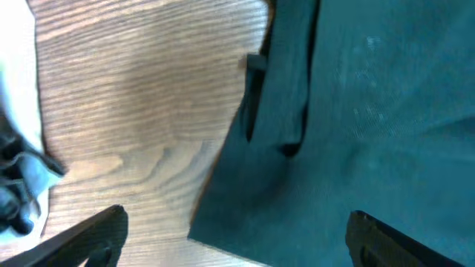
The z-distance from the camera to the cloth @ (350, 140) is 0.159 meters.
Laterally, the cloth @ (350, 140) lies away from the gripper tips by 0.075 meters right.
